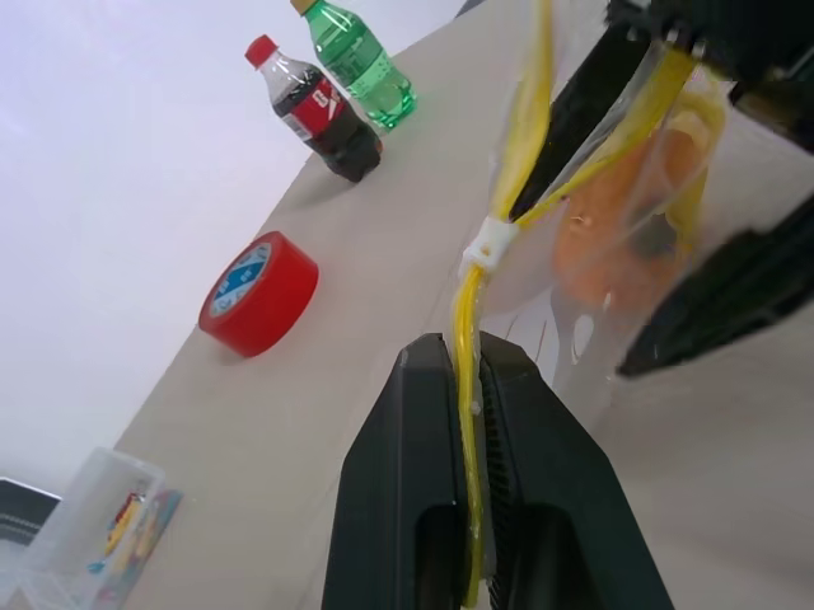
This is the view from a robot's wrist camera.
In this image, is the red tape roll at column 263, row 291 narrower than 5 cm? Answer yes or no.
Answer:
No.
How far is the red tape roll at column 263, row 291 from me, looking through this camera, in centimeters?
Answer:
Approximately 39.7 cm.
